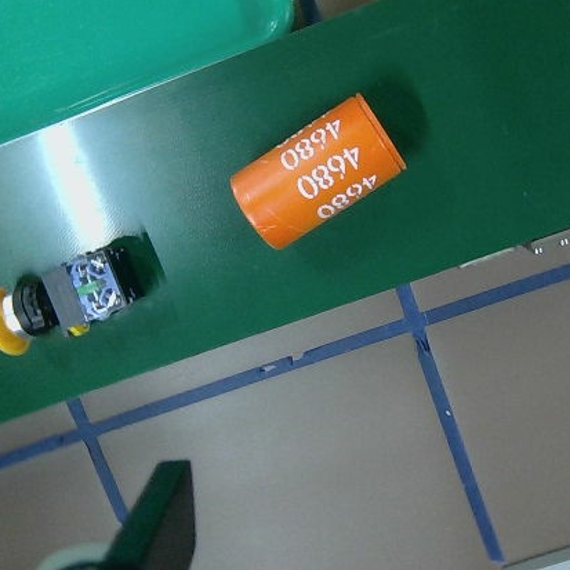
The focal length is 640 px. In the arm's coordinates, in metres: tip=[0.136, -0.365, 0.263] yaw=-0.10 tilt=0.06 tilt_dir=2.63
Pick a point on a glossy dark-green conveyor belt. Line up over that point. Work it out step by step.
Glossy dark-green conveyor belt: at (486, 66)
Going straight down, the gripper lands at: (377, 289)
Offset right in the image ≈ 0.060 m
Offset up in the image ≈ 0.131 m
Image right, in the arm's axes = (cos(yaw), sin(yaw)) = (cos(-0.10), sin(-0.10)) = (0.995, -0.100)
Image up, in the arm's axes = (-sin(yaw), cos(yaw)) = (0.100, 0.995)
Move = offset right × image right + offset up × image up = 0.060 × (0.995, -0.100) + 0.131 × (0.100, 0.995) = (0.073, 0.124) m
Target = tip + move = (0.136, -0.365) + (0.073, 0.124) = (0.209, -0.241) m
Length of the move = √(0.073² + 0.124²) = 0.144 m
Lined up to begin with (within 0.02 m)? 0.144 ≥ 0.02, so no
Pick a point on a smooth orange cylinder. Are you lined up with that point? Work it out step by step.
Smooth orange cylinder: at (341, 156)
Going straight down, the gripper lands at: (377, 289)
Offset right in the image ≈ -0.017 m
Offset up in the image ≈ 0.085 m
Image right, in the arm's axes = (cos(yaw), sin(yaw)) = (cos(-0.10), sin(-0.10)) = (0.995, -0.100)
Image up, in the arm's axes = (-sin(yaw), cos(yaw)) = (0.100, 0.995)
Move = offset right × image right + offset up × image up = -0.017 × (0.995, -0.100) + 0.085 × (0.100, 0.995) = (-0.008, 0.086) m
Target = tip + move = (0.136, -0.365) + (-0.008, 0.086) = (0.128, -0.279) m
Length of the move = √((-0.008)² + 0.086²) = 0.086 m
Lined up (within 0.02 m)? 0.086 ≥ 0.02, so no
